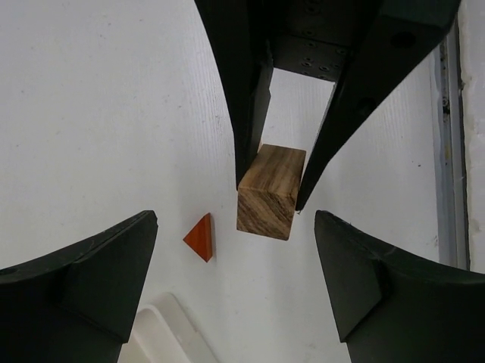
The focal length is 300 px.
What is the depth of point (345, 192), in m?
0.366
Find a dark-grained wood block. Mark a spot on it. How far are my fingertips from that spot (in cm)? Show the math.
Where the fingertips would meet: pixel (232, 218), depth ≈ 14.9 cm
Dark-grained wood block: pixel (270, 184), depth ≈ 15.4 cm
Ahead = object depth - fingertip depth = 15.4 - 14.9 = 0.5 cm
Right of the fingertips ≈ 1.9 cm
Down from the fingertips ≈ -1.7 cm
Straight-line distance = sqrt(ahead^2 + right^2 + down^2) = sqrt(0.5^2 + 1.9^2 + (-1.7)^2) = 2.6 cm
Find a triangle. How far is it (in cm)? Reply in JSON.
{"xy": [199, 237], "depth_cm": 36.3}
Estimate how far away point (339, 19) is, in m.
0.108
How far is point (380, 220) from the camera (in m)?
0.363
